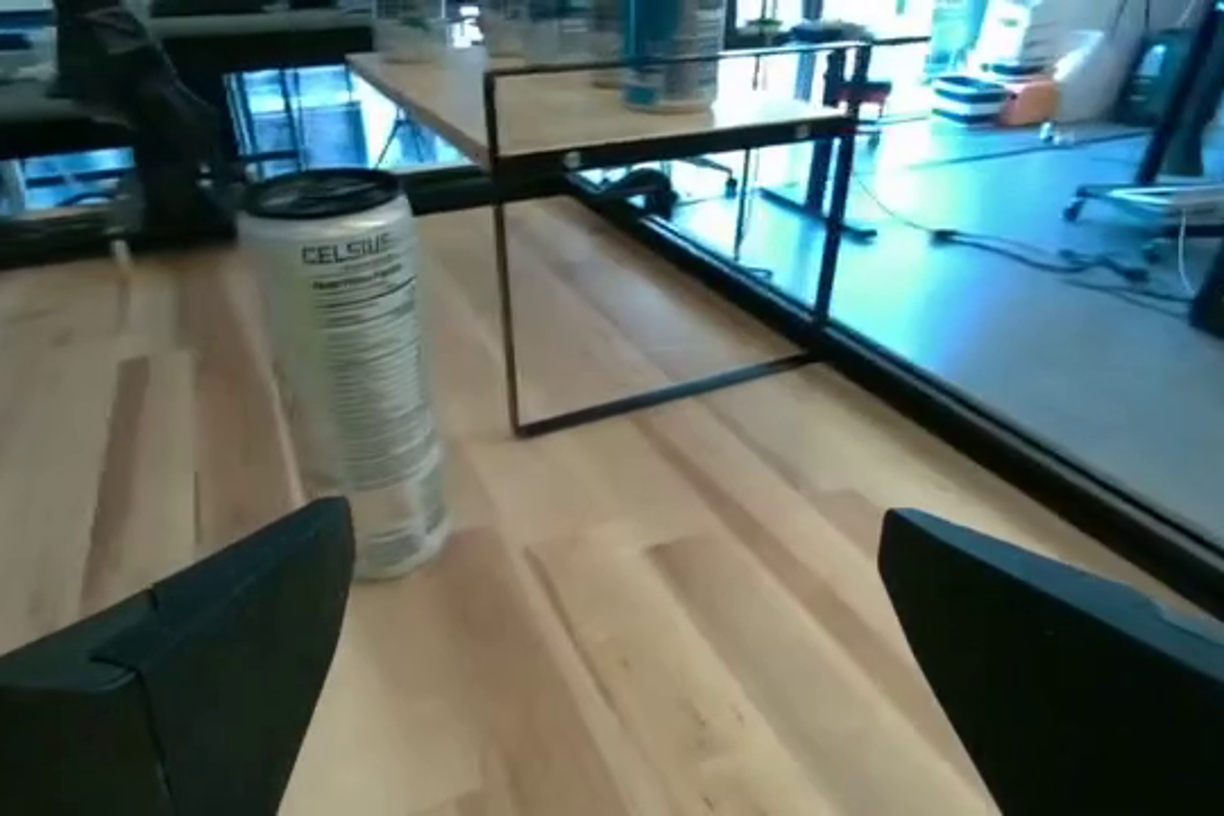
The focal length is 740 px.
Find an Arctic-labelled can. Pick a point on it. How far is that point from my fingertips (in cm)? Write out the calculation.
Where the fingertips would meet: pixel (635, 536), depth ≈ 10.9 cm
Arctic-labelled can: pixel (327, 223), depth ≈ 22.5 cm
Forward = object depth - fingertip depth = 22.5 - 10.9 = 11.6 cm
Right of the fingertips ≈ -8.3 cm
Down from the fingertips ≈ -7.6 cm
Total distance = sqrt(forward^2 + right^2 + down^2) = sqrt(11.6^2 + (-8.3)^2 + (-7.6)^2) = 16.2 cm
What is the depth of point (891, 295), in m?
2.640
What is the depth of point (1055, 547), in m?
0.317
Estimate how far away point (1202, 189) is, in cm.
299.1
